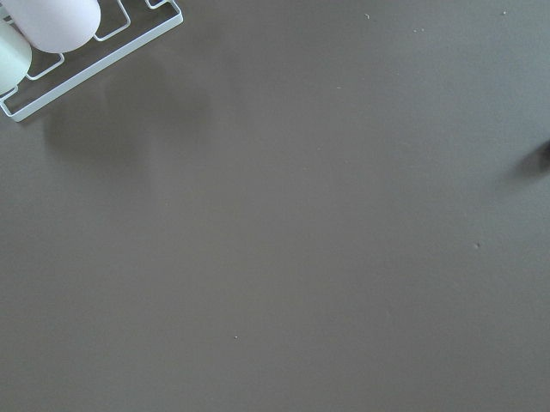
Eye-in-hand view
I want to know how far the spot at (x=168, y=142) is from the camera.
About 45.2 cm.
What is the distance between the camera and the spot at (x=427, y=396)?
Close to 40.7 cm.
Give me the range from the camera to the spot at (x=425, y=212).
I'd say 44.7 cm.
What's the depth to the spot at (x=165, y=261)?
Approximately 42.5 cm.
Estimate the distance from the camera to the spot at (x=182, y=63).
47.3 cm or so.
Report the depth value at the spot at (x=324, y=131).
Roughly 46.2 cm from the viewpoint.
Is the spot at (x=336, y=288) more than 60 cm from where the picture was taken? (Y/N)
N
